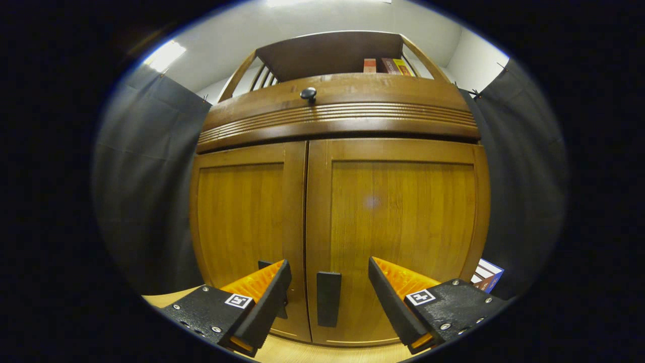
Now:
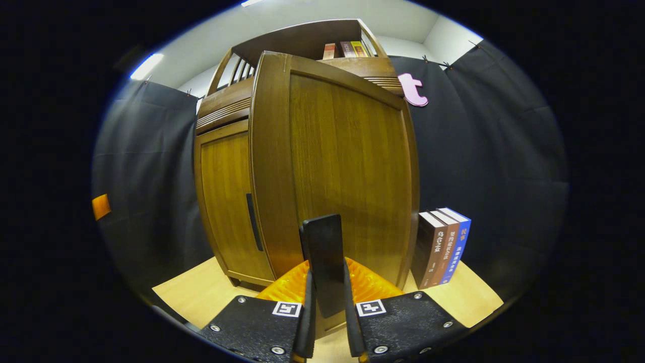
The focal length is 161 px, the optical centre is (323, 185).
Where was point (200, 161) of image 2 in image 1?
[197, 190]
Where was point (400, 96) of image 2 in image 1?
[474, 138]
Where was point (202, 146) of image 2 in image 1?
[201, 172]
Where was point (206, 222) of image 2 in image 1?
[202, 265]
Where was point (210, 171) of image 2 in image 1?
[208, 207]
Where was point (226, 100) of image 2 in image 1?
[239, 112]
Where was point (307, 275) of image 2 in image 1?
on the gripper
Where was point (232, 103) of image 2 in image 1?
[247, 116]
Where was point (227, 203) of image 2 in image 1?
[229, 255]
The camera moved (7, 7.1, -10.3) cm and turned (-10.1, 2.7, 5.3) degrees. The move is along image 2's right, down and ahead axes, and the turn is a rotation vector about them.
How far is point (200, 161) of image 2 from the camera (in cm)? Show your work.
In image 1: (197, 190)
Lens distortion: too large to triangulate
Depth by eye: about 35.5 cm
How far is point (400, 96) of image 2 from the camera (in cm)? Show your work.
In image 1: (474, 138)
Lens distortion: too large to triangulate
Depth by eye: about 26.7 cm
